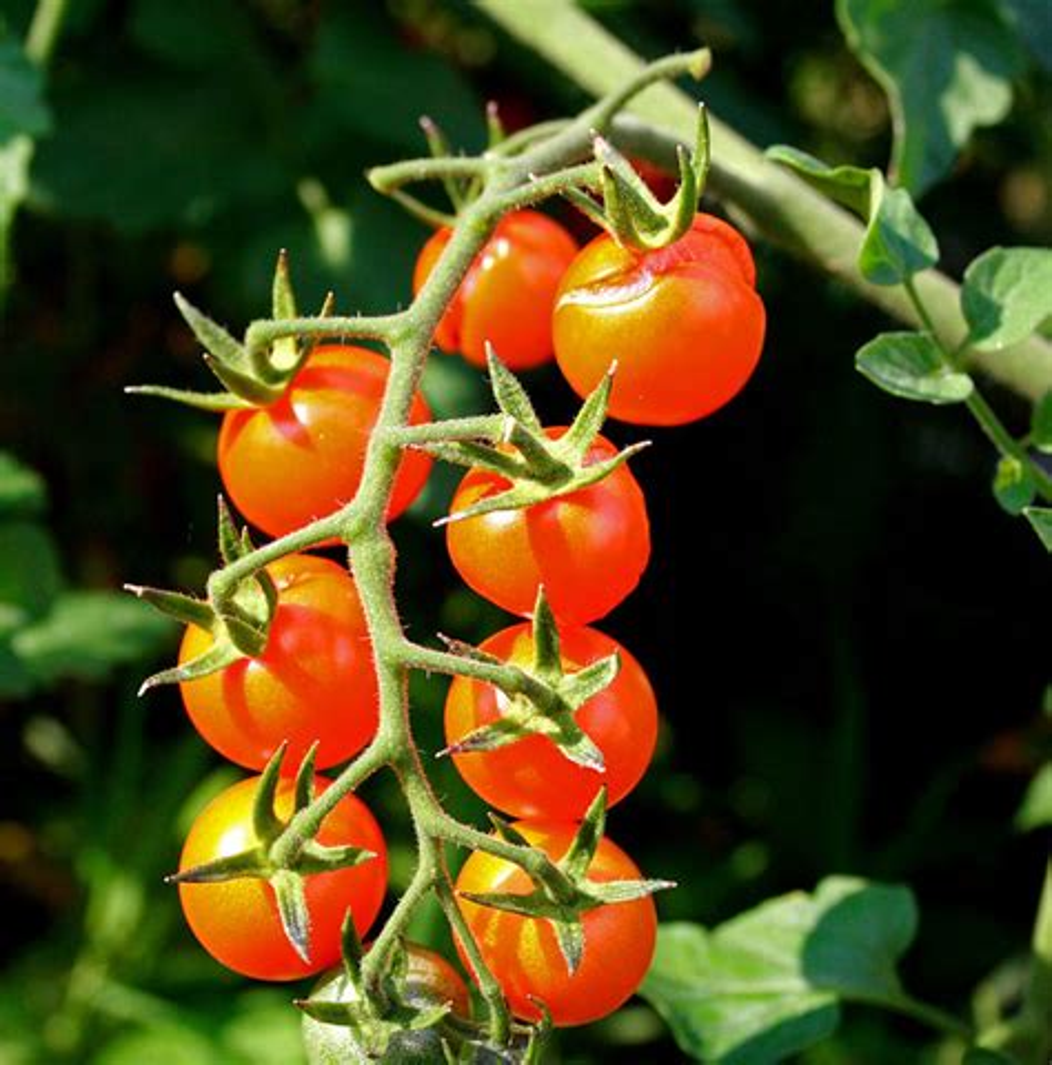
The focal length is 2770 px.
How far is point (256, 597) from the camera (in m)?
0.364
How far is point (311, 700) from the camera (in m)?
0.363
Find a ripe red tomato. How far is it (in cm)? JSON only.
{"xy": [662, 322], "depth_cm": 37.8}
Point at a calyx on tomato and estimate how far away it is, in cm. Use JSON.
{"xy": [533, 449], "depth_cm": 35.0}
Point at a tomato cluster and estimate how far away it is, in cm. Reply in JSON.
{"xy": [507, 564], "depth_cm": 36.4}
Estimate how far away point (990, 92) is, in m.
0.517
